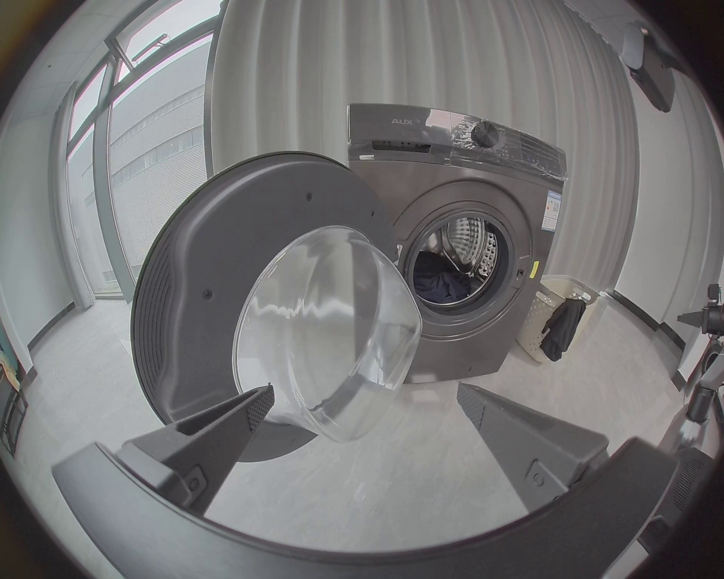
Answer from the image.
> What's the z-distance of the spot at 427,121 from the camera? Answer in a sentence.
The spot at 427,121 has a depth from the camera of 310 millimeters.
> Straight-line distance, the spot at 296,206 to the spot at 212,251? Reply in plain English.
Straight-line distance, the spot at 296,206 to the spot at 212,251: 87 millimeters.
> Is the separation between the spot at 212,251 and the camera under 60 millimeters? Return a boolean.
False
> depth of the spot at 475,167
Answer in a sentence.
From where the picture was taken, the spot at 475,167 is about 349 millimeters away.
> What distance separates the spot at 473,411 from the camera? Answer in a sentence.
From the lens, the spot at 473,411 is about 75 millimeters away.
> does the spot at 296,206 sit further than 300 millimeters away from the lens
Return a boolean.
False
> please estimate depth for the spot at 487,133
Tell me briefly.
The scene depth at the spot at 487,133 is 299 millimeters.
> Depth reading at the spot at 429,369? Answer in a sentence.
The spot at 429,369 lies at roughly 641 millimeters from the camera.
